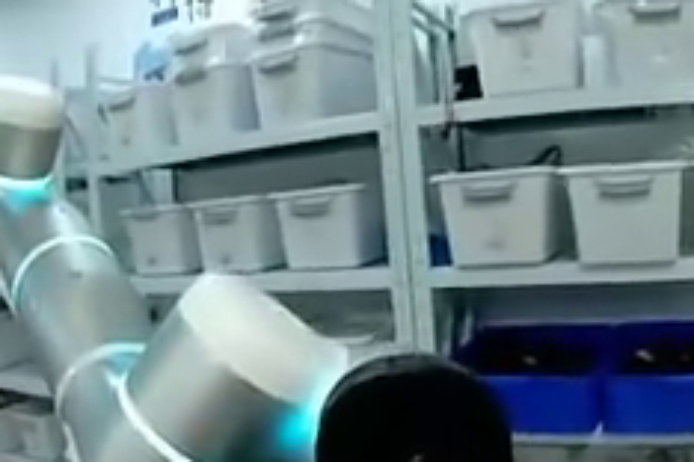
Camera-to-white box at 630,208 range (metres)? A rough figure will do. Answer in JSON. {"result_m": 1.4}
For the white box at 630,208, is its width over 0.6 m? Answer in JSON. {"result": false}
